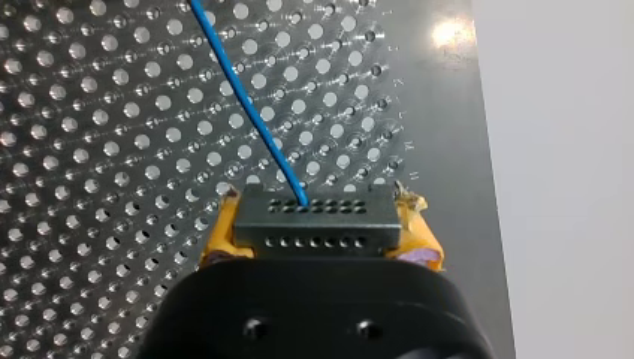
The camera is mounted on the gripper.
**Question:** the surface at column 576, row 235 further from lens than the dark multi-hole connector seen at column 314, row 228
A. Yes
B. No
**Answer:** A

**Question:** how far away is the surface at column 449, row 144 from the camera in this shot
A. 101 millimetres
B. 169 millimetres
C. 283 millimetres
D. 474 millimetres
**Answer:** C

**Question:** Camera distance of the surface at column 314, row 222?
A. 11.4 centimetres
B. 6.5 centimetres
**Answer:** A

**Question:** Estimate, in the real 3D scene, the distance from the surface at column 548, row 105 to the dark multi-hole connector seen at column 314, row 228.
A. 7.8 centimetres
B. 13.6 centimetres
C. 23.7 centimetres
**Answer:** C

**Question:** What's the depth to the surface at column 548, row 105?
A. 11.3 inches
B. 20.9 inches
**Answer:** A

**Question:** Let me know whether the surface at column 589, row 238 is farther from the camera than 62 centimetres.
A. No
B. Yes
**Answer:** A

